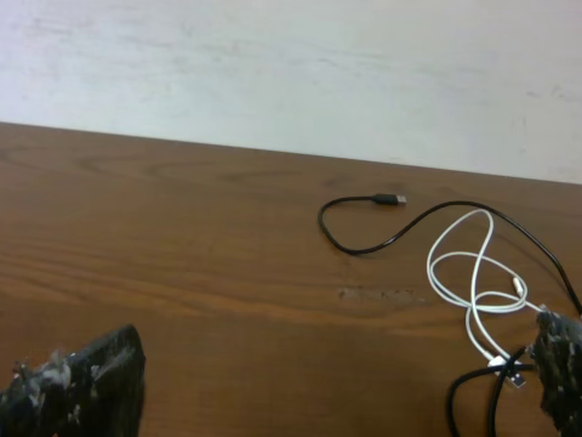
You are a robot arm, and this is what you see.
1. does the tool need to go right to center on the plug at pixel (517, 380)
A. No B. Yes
B
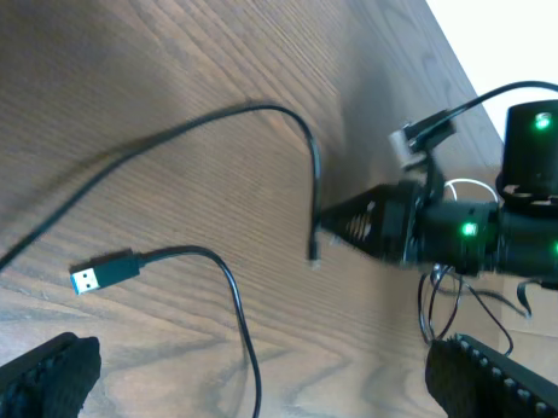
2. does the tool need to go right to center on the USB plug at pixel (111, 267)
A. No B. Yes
A
